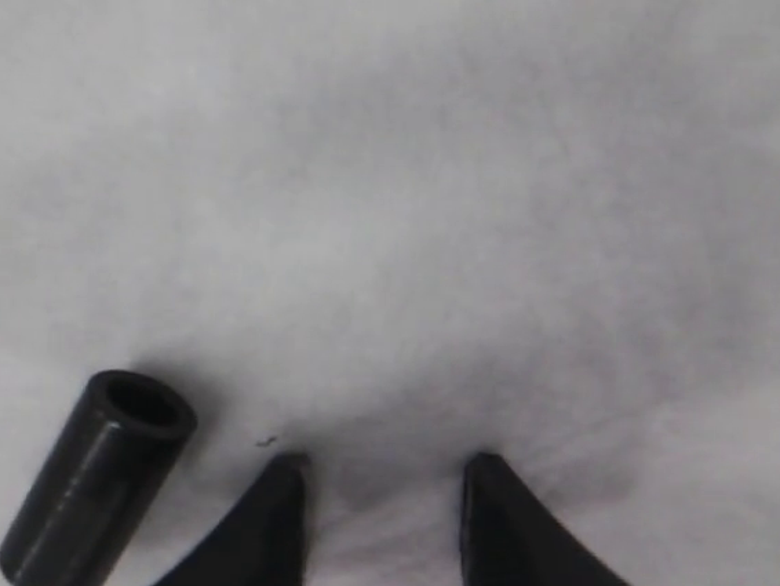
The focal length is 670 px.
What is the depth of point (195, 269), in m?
0.108
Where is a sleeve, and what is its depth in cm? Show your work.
Position in the image: (97, 481)
Edges: (46, 462), (143, 516)
Size in the image = √((143 - 46)² + (516 - 462)²) = 111 px
Real size ≈ 1.6 cm
Depth = focal length · real size / size in the image = 670 · 1.6 / 111 = 9.7 cm
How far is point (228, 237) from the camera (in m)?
0.107
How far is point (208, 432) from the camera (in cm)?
11.5
